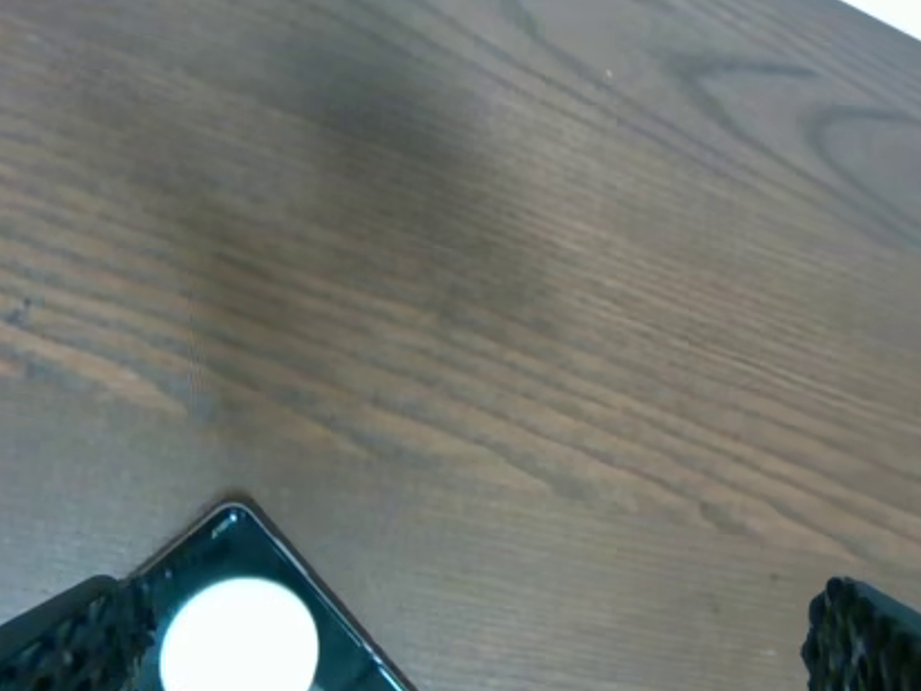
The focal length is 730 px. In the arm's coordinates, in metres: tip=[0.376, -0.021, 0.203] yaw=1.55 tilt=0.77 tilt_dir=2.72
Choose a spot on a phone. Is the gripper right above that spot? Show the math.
Phone: at (273, 689)
Going straight down, the gripper lands at: (289, 569)
Error right in the image ≈ -0.003 m
Error up in the image ≈ -0.043 m
Image right, in the arm's axes = (cos(yaw), sin(yaw)) = (cos(1.55), sin(1.55)) = (0.021, 1.000)
Image up, in the arm's axes = (-sin(yaw), cos(yaw)) = (-1.000, 0.021)
Move = error right × image right + error up × image up = -0.003 × (0.021, 1.000) + (-0.043) × (-1.000, 0.021) = (0.043, -0.004) m
New position = tip + move = (0.376, -0.021) + (0.043, -0.004) = (0.419, -0.025) m
Distance to move = √(0.043² + (-0.004)²) = 0.043 m
Lined up (within 0.02 m)? 0.043 ≥ 0.02, so no
